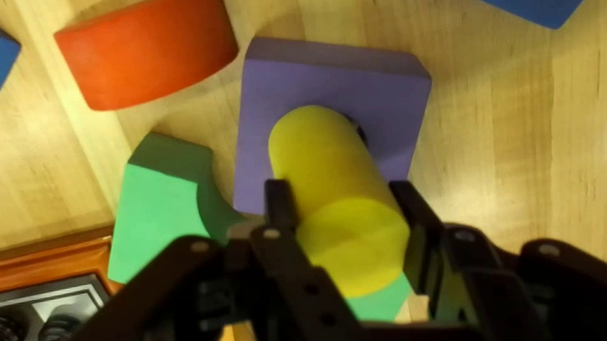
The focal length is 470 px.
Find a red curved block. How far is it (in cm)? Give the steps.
Pixel: (141, 52)
Opposite edges: (74, 76), (229, 22)
Span in pixels = √((229 − 74)² + (76 − 22)²) = 164 px
Actual span ≈ 7.3 cm
Depth = focal length × actual span / span in pixels = 470 × 7.3 / 164 = 20.9 cm
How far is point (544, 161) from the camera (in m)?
0.240
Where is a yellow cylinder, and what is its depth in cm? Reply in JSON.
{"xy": [353, 230], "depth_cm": 14.2}
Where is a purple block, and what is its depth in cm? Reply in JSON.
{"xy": [371, 83], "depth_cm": 19.5}
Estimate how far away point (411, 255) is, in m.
0.147
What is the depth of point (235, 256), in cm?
12.3
